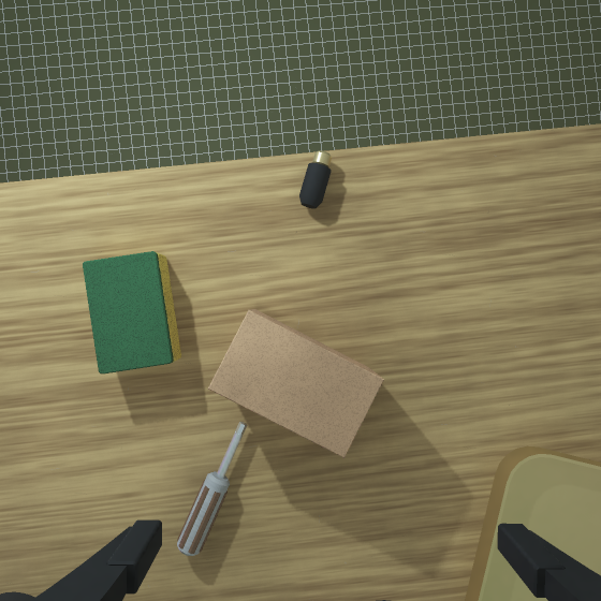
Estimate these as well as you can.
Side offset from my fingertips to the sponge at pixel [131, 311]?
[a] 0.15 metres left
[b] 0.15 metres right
a

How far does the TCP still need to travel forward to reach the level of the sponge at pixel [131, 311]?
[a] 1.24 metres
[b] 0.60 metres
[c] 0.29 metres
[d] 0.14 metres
c

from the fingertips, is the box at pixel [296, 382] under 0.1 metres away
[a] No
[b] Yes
a

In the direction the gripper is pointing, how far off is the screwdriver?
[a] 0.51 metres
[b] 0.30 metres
b

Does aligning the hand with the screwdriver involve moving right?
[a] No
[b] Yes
a

